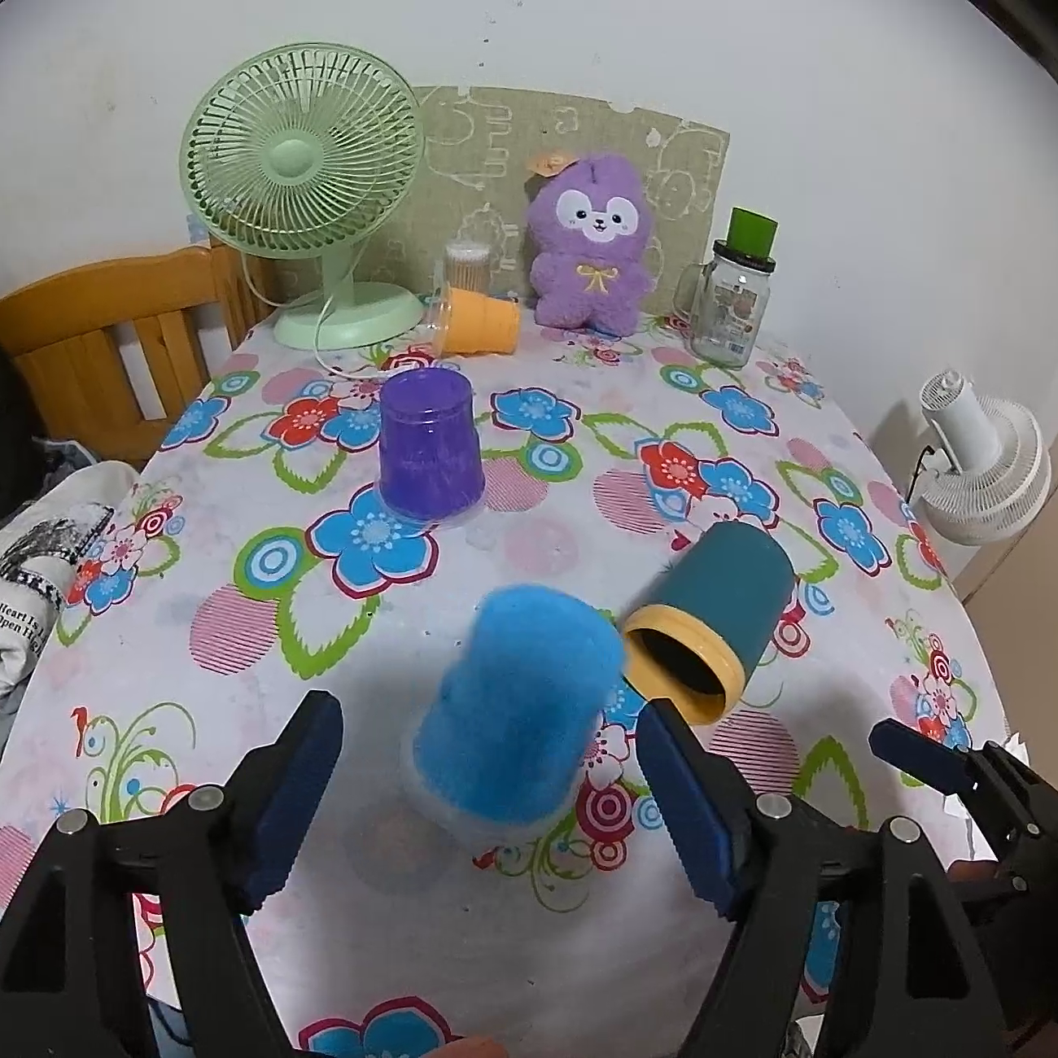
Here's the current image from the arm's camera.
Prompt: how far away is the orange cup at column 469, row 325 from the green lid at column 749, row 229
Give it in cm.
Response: That's roughly 32.1 centimeters.

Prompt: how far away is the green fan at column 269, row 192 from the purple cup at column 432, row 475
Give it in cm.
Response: That's roughly 30.0 centimeters.

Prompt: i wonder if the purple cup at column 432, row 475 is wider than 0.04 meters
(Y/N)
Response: Y.

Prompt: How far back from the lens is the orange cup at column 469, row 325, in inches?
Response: The camera is 16.7 inches from the orange cup at column 469, row 325.

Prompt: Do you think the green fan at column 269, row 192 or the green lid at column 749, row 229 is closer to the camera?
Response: The green fan is the nearer one.

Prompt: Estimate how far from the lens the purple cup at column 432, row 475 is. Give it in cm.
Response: I'd say 28.5 centimeters.

